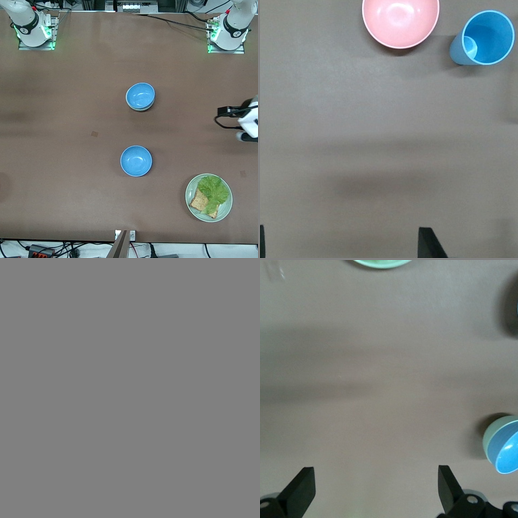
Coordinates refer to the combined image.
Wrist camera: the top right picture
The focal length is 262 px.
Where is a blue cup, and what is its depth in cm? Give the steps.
Location: (484, 38)
Opposite edges: (482, 11), (482, 65)
Size in pixels = 65 - 11 = 54 px
Physical size ≈ 9.1 cm
Distance from the camera = focal length · physical size / size in pixels = 262 · 9.1 / 54 = 44.2 cm
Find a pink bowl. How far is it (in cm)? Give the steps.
Location: (400, 9)
Opposite edges: (362, 11), (438, 11)
Size in pixels = 438 - 362 = 76 px
Physical size ≈ 13.6 cm
Distance from the camera = focal length · physical size / size in pixels = 262 · 13.6 / 76 = 46.9 cm
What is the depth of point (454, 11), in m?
0.511
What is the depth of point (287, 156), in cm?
55.3
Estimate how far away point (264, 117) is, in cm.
54.3
